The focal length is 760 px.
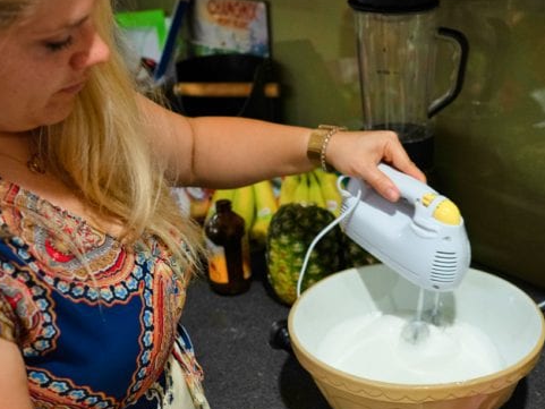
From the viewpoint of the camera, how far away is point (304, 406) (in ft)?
3.29

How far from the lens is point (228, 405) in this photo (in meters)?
1.02

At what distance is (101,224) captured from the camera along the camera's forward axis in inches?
30.7

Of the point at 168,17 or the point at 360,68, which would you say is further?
the point at 168,17

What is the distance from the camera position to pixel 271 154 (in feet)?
3.62

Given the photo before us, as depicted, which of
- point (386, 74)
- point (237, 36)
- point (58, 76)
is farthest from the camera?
point (237, 36)

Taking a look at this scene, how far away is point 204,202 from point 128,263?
28.7 inches

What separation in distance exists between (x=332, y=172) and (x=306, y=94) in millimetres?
489

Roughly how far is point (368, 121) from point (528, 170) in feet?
0.98

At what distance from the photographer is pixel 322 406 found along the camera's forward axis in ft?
3.27

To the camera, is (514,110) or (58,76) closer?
(58,76)

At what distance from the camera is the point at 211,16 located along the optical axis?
1698 mm

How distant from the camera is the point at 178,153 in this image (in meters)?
1.09

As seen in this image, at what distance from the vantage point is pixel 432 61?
49.8 inches

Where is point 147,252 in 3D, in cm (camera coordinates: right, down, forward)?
(-13, 5, 79)

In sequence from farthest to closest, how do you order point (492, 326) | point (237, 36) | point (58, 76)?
point (237, 36) > point (492, 326) > point (58, 76)

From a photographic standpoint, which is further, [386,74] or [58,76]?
[386,74]

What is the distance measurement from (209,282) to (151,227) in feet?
1.84

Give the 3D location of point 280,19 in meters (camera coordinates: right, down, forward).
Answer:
(0.02, -0.37, 1.54)

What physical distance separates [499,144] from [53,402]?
0.81m

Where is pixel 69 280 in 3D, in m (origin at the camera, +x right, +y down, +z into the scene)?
(-0.18, 0.07, 0.68)

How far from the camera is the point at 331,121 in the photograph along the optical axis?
152cm

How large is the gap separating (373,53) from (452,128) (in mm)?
186
